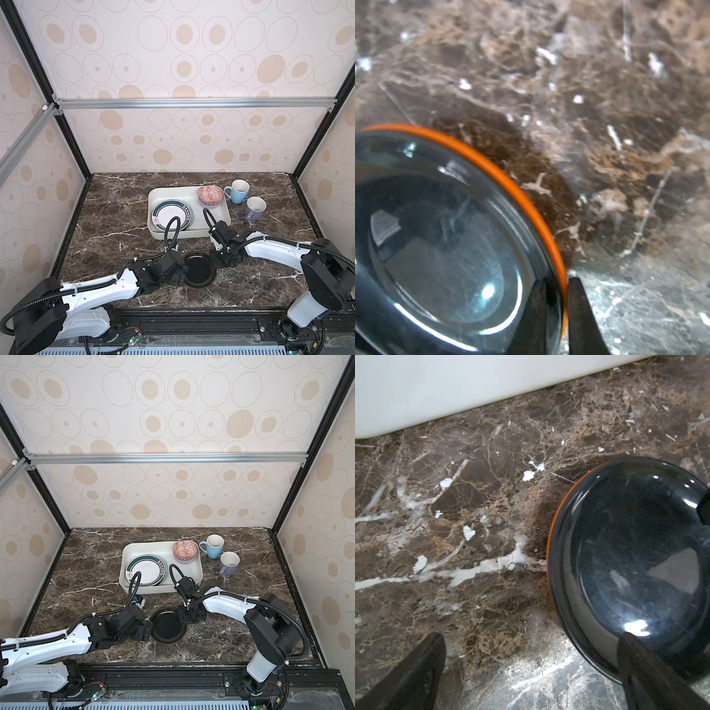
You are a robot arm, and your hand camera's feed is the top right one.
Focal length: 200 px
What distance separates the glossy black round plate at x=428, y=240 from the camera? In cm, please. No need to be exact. 12 cm
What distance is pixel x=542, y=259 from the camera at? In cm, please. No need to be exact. 9 cm
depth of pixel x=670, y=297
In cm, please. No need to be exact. 9 cm
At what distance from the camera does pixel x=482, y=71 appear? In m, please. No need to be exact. 0.09 m
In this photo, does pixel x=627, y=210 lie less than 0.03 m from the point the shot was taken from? nope
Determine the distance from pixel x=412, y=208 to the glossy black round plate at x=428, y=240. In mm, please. 19 mm
